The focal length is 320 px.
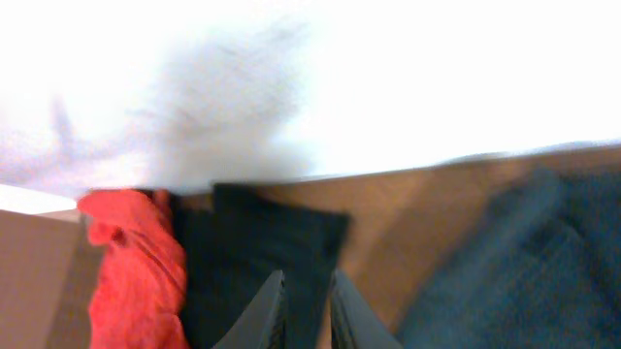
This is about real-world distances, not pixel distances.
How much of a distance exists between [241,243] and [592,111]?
0.919 ft

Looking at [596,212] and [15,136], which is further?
[15,136]

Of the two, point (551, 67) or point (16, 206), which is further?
point (16, 206)

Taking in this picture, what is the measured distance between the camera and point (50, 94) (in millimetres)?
188

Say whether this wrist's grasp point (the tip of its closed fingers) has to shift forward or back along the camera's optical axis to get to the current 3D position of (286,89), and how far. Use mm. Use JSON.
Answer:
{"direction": "forward", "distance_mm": 75}

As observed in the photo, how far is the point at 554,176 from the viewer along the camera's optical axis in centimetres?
21.3

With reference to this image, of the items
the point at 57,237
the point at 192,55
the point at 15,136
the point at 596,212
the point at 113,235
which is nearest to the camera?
the point at 192,55

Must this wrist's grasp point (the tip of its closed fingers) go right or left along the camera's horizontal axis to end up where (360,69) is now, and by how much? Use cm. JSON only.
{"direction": "right", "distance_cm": 2.4}

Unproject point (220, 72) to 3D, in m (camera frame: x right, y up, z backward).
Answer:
(-0.046, 0.052, -0.159)

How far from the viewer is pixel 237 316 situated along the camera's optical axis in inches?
11.21

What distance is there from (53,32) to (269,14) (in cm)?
9.9

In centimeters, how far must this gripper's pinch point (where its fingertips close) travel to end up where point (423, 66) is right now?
11.2

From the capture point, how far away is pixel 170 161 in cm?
28.7

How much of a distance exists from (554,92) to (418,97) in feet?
0.221

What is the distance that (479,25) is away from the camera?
0.401 ft

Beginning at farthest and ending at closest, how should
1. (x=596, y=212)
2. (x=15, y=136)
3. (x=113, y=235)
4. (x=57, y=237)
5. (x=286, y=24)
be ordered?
(x=57, y=237) → (x=113, y=235) → (x=15, y=136) → (x=596, y=212) → (x=286, y=24)

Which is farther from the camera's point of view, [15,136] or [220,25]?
[15,136]

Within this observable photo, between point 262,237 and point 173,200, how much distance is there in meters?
0.160

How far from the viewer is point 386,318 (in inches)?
9.30

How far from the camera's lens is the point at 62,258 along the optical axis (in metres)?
0.480

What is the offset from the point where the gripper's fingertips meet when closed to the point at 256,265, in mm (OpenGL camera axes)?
(-50, -49, -195)

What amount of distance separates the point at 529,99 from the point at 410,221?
12.0 cm

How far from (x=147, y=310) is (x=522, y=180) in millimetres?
371

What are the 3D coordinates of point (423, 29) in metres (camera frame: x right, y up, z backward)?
(0.045, 0.059, -0.126)

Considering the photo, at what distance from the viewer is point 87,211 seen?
39.5 cm

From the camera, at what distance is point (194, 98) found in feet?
0.603

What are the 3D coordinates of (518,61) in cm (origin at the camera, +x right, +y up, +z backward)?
(9.3, 5.1, -14.0)
